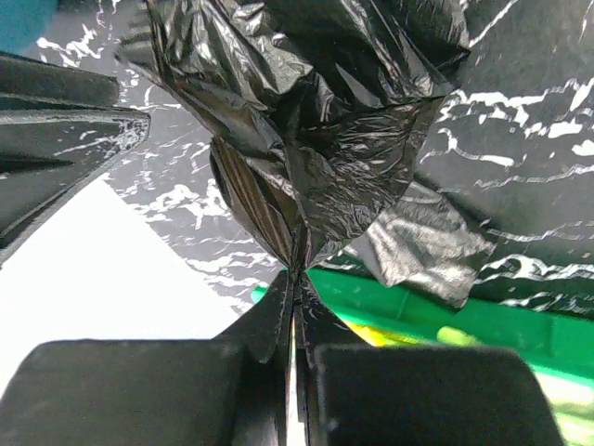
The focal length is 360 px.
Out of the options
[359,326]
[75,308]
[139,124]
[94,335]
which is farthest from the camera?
[75,308]

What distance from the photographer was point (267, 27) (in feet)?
0.532

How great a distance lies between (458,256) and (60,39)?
0.442 meters

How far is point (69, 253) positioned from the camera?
1.845ft

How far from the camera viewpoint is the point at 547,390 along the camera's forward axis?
1.23 inches

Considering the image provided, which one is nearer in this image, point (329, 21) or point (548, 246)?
point (329, 21)

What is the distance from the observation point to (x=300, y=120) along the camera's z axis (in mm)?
166

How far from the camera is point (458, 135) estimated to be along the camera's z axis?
0.774ft

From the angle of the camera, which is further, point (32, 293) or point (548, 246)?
point (32, 293)

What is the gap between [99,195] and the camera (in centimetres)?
60.0

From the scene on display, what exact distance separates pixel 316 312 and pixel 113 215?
24.06 inches

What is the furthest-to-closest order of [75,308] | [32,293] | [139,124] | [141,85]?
[75,308]
[32,293]
[141,85]
[139,124]

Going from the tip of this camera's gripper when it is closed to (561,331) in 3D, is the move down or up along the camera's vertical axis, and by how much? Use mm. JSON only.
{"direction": "down", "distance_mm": 66}

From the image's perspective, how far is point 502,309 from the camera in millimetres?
324

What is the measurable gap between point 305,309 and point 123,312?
61.3cm

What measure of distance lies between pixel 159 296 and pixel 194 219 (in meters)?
0.218

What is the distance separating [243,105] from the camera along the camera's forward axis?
0.158 meters

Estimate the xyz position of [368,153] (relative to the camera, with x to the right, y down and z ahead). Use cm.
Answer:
(3.2, -3.3, 16.6)

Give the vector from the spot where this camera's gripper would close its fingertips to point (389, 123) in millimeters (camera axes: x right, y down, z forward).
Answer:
(45, -69, 23)

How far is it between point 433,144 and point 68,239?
21.95 inches

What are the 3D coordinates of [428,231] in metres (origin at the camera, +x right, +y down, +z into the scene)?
(0.103, 0.004, 0.285)

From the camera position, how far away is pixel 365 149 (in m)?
0.166

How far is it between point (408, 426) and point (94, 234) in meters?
0.657

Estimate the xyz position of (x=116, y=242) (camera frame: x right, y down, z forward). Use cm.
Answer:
(-31.0, 2.8, 61.4)

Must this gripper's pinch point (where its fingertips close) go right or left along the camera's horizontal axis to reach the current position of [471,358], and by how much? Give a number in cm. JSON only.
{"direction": "right", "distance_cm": 1.8}

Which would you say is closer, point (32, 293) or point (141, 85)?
point (141, 85)

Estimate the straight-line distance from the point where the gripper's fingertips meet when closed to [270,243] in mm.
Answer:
18
